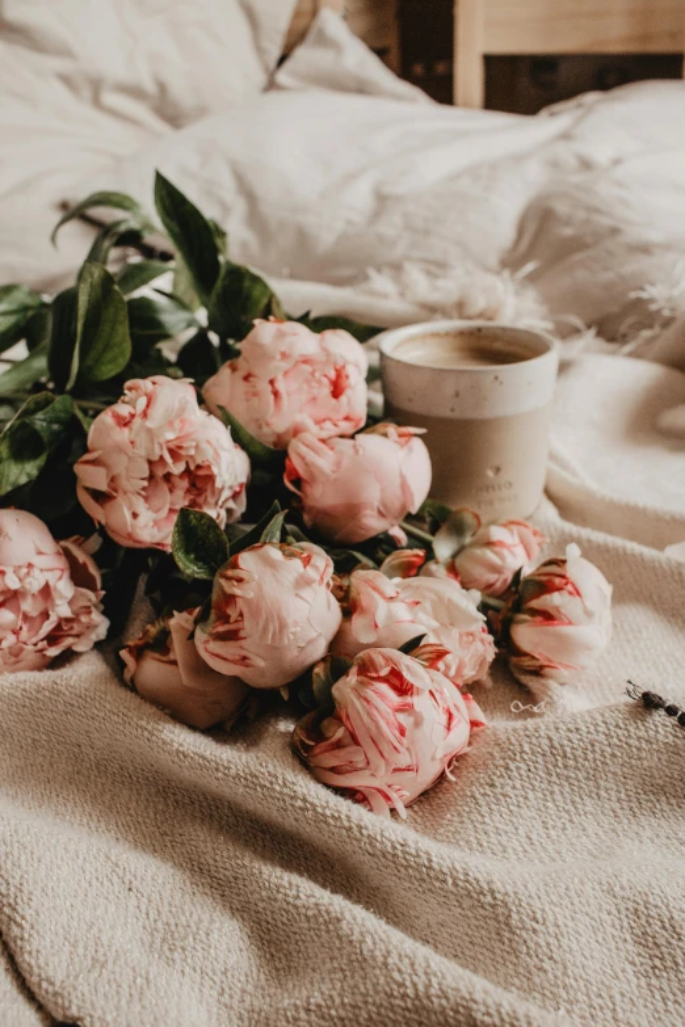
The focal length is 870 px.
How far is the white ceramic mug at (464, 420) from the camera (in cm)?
51.2
